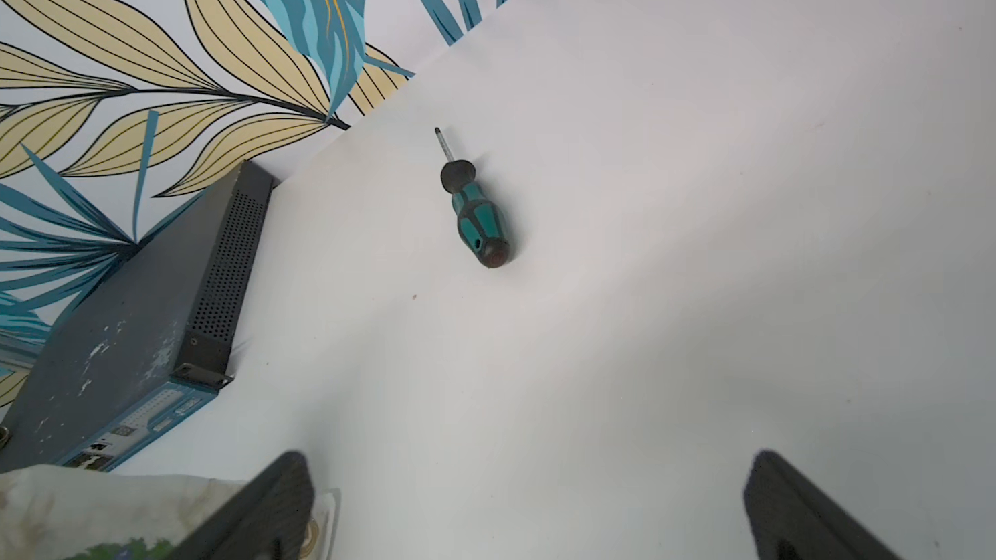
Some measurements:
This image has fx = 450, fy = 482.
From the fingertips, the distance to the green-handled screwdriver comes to 19 centimetres.
